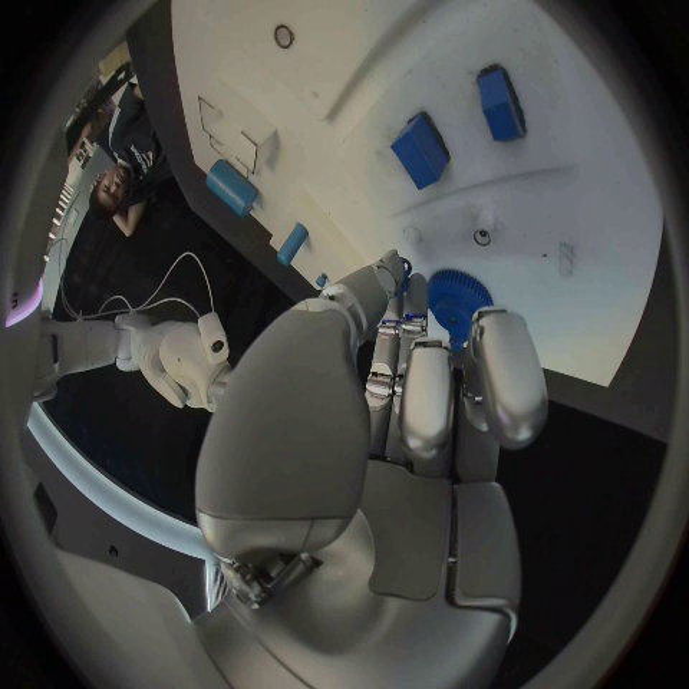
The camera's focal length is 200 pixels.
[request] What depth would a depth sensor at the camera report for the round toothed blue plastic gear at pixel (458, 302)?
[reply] 13.9 centimetres
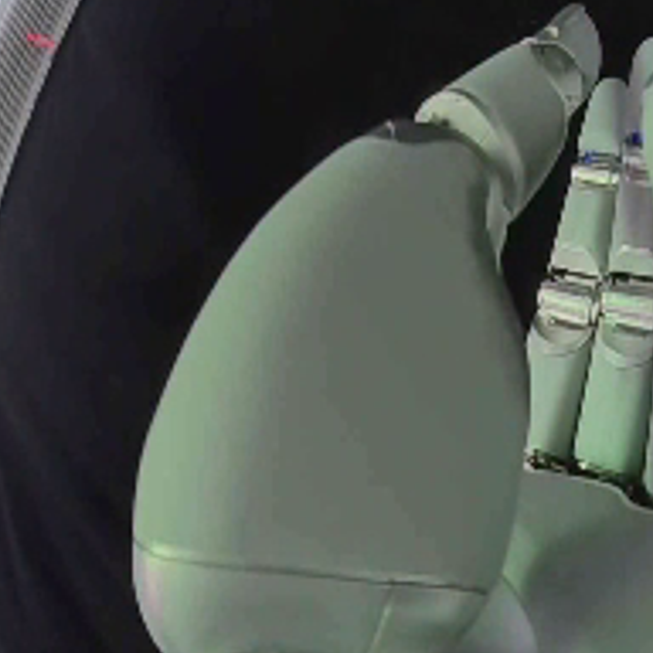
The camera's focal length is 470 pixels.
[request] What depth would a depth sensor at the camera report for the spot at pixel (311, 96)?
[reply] 78.6 centimetres
